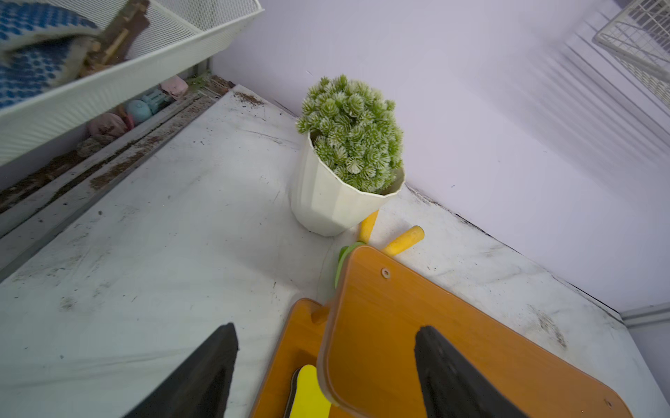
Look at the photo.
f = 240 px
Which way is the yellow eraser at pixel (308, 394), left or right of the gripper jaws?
Left, no doubt.

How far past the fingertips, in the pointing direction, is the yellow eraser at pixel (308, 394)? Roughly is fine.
Roughly 0.06 metres.

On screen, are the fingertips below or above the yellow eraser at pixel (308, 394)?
The fingertips appear above the yellow eraser at pixel (308, 394) in the frame.

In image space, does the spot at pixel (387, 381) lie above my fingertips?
No.

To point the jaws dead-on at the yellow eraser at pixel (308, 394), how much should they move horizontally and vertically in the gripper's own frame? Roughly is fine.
Go 0.02 metres to the left and 0.15 metres down.

